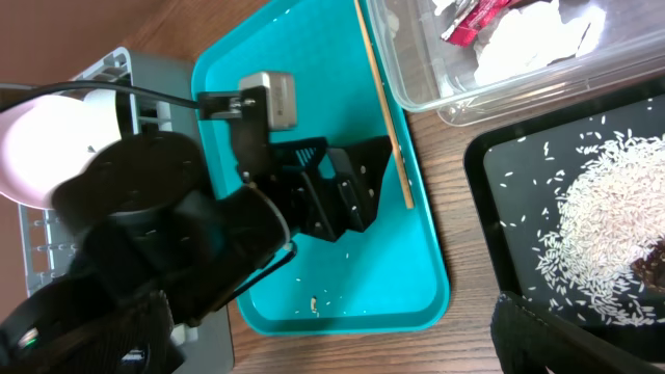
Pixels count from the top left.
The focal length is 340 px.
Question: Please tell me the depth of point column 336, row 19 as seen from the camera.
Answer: 38.9 centimetres

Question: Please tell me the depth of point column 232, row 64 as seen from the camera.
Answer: 48.1 centimetres

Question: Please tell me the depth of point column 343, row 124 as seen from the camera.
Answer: 39.0 centimetres

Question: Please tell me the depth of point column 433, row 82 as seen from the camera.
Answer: 32.7 centimetres

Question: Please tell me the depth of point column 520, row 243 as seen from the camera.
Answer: 30.0 centimetres

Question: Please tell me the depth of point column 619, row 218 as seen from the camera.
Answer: 26.0 centimetres

